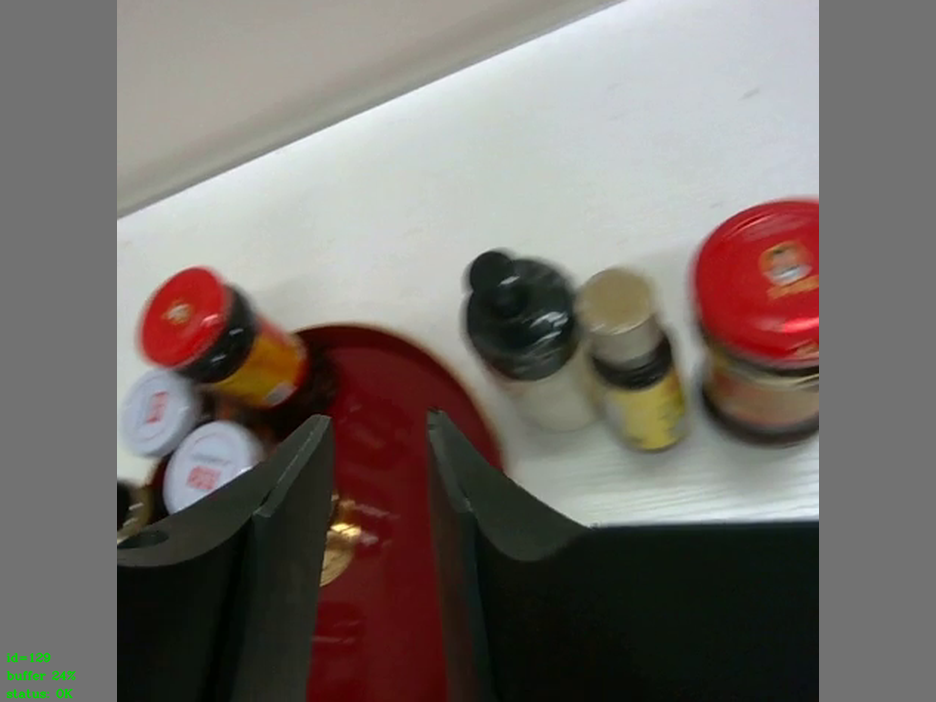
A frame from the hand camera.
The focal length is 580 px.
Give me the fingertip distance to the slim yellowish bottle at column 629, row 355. 4.8 in
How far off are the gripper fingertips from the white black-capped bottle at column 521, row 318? 5.4 in
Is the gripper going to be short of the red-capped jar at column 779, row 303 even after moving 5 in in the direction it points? no
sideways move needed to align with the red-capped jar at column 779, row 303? right 5.4 in
